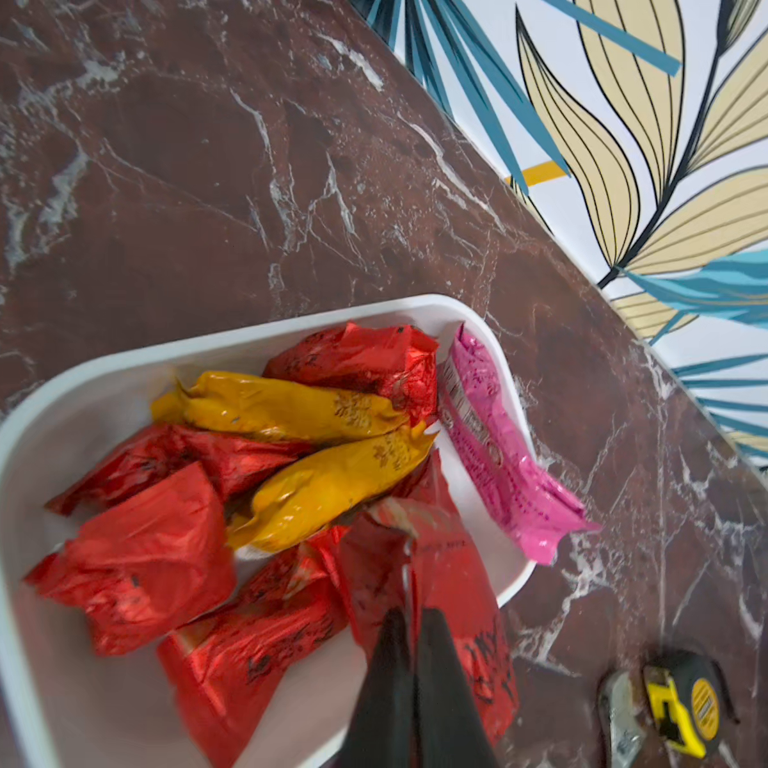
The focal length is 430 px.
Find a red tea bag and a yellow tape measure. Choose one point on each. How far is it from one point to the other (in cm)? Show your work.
Red tea bag: pixel (146, 566), depth ≈ 15.2 cm
Yellow tape measure: pixel (688, 694), depth ≈ 37.2 cm
Difference in the image plane ≈ 38.5 cm
Depth difference = 37.2 - 15.2 = 22.0 cm
Distance = sqrt(difference in the image plane^2 + depth difference^2) = sqrt(38.5^2 + 22.0^2) = 44.3 cm
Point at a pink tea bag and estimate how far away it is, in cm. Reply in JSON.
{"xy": [534, 507], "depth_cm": 22.1}
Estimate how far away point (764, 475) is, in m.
0.689
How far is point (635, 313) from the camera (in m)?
0.522
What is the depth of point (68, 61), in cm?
22.2
